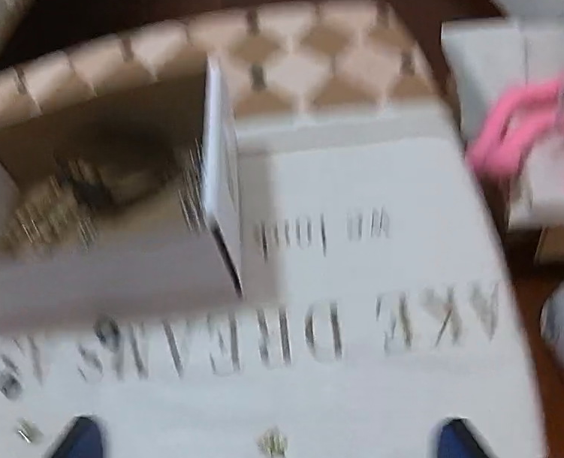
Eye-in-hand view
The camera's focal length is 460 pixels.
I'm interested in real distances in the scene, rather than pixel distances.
Next, the distance between the spot at (233, 1) and the spot at (409, 420). Reply in plain English.

Close to 135.1 centimeters.

Between the spot at (258, 143) and the spot at (547, 406), which is at greater depth? Reply in plain English.

It's the spot at (547, 406).

Could you estimate how far the spot at (409, 420) is from the camera? Reply in plain English.

It's roughly 20.5 centimeters from the lens.

Tell me the distance from the camera to the spot at (1, 62). Reply in plain English.

Roughly 130.4 centimeters from the viewpoint.

quick q: the spot at (185, 43) under 18 centimeters from the cam?

no

